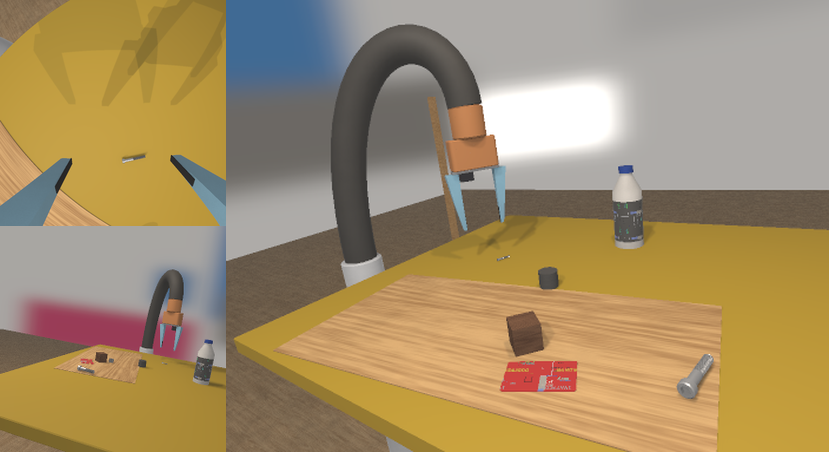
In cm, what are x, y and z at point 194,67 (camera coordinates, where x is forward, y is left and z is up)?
(16.6, -11.6, 6.2)

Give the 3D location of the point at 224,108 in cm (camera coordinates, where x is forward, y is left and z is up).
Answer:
(17.7, -18.2, 0.5)

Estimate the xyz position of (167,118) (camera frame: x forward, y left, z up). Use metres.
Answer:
(0.174, -0.072, -0.007)

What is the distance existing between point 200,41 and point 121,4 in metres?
0.127

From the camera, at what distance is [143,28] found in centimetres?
15.6

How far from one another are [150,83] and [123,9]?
0.108 meters

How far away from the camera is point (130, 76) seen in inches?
6.49

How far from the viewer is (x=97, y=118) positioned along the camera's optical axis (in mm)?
170

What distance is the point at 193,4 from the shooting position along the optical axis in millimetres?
151

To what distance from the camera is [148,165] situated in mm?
183

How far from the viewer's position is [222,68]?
0.168m

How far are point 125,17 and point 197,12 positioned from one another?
12.4 cm

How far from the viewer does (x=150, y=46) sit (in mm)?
160

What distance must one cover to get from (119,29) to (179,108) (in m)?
0.130

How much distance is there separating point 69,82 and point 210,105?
0.202m

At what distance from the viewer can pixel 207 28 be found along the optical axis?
0.158 m

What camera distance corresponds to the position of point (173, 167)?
18.6 cm
